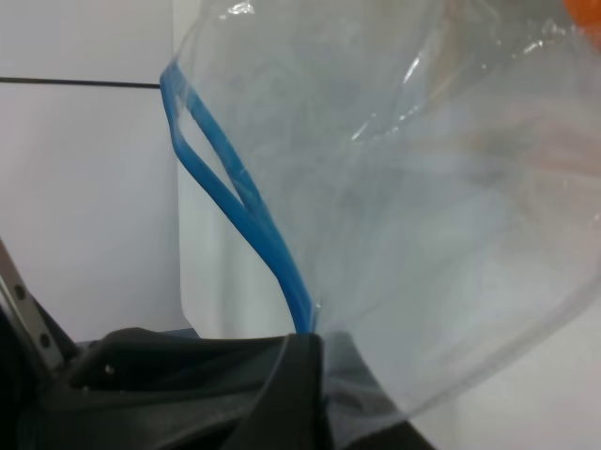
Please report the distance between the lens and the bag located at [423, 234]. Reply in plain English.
Roughly 30.5 cm from the viewpoint.

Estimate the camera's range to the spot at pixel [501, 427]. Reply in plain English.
About 25.7 cm.

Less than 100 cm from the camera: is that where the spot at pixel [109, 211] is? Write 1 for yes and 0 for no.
1

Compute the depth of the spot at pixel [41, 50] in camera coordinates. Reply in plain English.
Approximately 69.3 cm.

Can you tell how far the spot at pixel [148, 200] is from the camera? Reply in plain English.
Approximately 77.8 cm.

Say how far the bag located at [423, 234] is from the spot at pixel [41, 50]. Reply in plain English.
They're about 58.5 cm apart.

